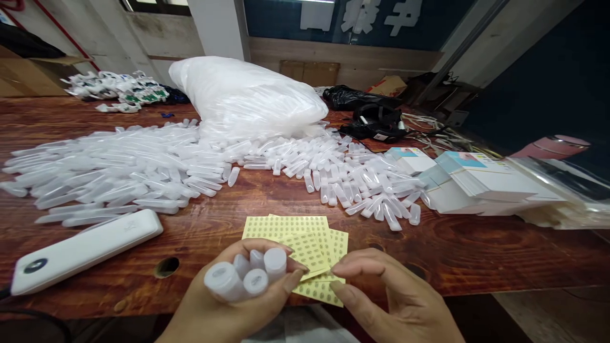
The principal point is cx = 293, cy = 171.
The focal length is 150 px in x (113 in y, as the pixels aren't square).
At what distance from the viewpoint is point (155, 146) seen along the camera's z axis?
41.2 cm

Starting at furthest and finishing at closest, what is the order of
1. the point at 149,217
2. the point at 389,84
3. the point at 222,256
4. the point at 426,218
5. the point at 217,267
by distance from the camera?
the point at 389,84, the point at 426,218, the point at 149,217, the point at 222,256, the point at 217,267

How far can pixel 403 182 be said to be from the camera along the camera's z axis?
1.210 feet

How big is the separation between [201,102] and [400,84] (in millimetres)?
2066

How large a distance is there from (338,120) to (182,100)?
2.612 ft

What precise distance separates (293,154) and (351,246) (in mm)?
306

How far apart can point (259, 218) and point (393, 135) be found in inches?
22.70

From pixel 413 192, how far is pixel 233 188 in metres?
0.44

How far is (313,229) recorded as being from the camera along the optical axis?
28.8 cm

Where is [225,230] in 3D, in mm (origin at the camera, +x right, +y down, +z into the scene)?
(-127, 146, 279)

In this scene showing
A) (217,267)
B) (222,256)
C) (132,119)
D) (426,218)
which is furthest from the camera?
(132,119)

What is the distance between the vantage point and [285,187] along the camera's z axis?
369mm

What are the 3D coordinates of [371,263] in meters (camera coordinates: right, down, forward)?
(0.070, 0.111, 0.135)

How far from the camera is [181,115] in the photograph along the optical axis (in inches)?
25.18

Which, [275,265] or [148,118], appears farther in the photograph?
[148,118]

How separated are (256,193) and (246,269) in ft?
0.74

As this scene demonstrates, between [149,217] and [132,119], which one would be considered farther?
[132,119]

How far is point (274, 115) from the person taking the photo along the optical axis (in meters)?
0.40

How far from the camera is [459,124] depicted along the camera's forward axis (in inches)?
23.69

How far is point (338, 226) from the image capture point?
29.7 cm

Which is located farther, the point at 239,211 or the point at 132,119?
the point at 132,119

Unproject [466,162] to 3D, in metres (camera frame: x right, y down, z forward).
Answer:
(0.352, -0.022, 0.306)

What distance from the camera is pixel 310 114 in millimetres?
421
